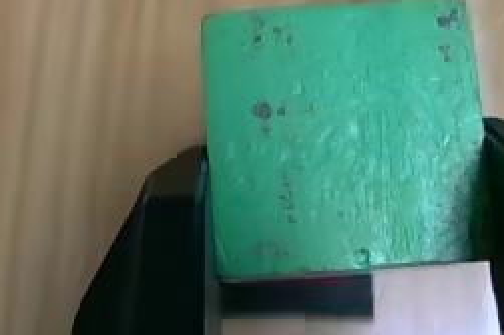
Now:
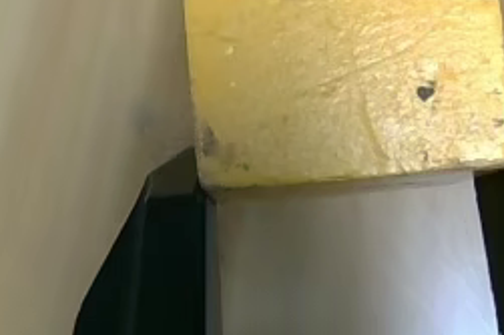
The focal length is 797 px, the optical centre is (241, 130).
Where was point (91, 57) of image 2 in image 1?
[19, 259]
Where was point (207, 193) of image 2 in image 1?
on the gripper
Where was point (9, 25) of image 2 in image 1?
out of view
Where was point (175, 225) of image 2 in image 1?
on the gripper
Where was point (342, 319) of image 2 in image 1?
out of view
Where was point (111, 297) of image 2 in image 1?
on the gripper
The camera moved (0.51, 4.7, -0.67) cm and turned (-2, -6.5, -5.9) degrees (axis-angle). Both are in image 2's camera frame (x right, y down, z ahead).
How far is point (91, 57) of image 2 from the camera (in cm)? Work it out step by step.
Match in image 1: (19, 259)
Lens distortion: small
With the camera's turn undone = (19, 259) rotated by (2, 6.5, 5.9) degrees = (104, 210)
Disparity in y = 210 - 57 = 153 px
Pixels from centre = 210 - 130 = 80 px
Depth = (focal length · move down - pixels from centre · move ahead) / disparity = (797 · 4.7 - 80 · (-0.67)) / 153 = (3745.9 - (-53.6)) / 153 = 3799.5 / 153 = 24.8 cm
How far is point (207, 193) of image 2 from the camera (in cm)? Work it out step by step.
Match in image 1: it moves with the camera, so can't triangulate
Depth by eye ≈ 11.0 cm
